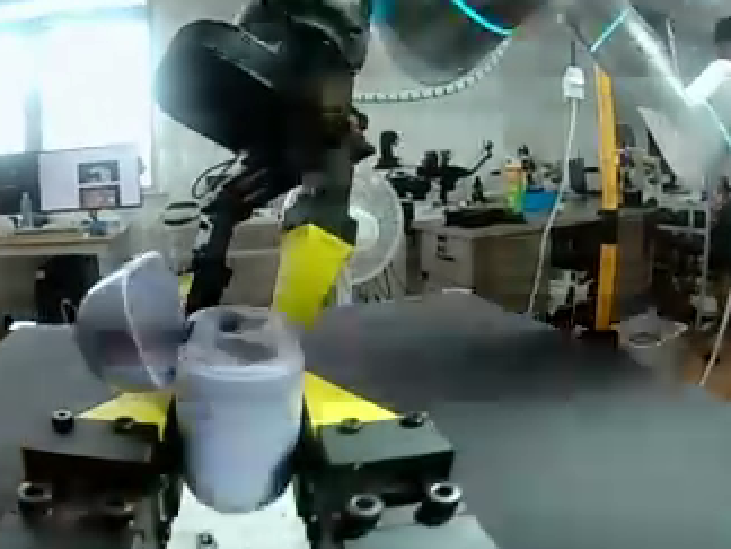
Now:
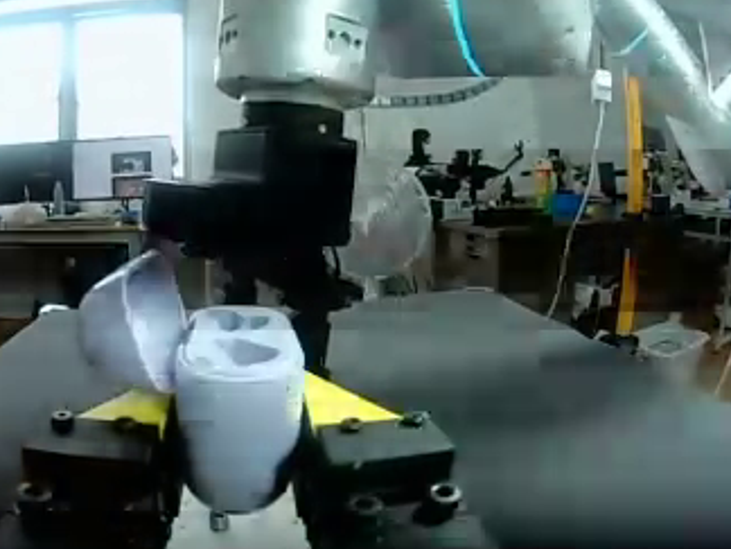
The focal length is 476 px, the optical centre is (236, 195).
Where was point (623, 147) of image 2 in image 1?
[596, 144]
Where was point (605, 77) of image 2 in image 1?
[576, 75]
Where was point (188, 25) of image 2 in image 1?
[153, 33]
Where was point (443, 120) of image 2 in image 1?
[411, 121]
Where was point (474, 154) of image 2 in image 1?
[444, 155]
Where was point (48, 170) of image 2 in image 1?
[15, 182]
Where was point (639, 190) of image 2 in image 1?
[613, 186]
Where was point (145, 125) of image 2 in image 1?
[111, 134]
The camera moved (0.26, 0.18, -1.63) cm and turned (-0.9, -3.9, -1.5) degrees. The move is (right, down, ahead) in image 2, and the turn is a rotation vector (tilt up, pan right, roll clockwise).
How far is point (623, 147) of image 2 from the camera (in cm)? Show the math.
In image 1: (596, 144)
Lens distortion: too large to triangulate
Estimated depth ≈ 257.6 cm
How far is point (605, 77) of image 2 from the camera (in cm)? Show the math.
In image 1: (576, 75)
Lens distortion: too large to triangulate
Estimated depth ≈ 75.7 cm
